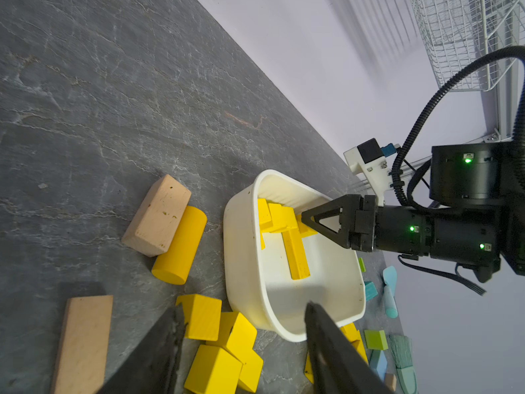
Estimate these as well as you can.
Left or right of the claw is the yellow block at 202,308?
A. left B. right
A

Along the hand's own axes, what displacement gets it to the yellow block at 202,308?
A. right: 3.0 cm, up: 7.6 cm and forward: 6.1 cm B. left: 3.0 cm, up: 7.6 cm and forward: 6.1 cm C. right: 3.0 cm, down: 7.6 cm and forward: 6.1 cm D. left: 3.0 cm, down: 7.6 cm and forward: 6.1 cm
D

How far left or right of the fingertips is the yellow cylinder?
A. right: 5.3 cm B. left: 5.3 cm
B

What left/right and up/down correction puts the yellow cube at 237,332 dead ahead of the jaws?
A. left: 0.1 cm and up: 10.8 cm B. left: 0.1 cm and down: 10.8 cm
B

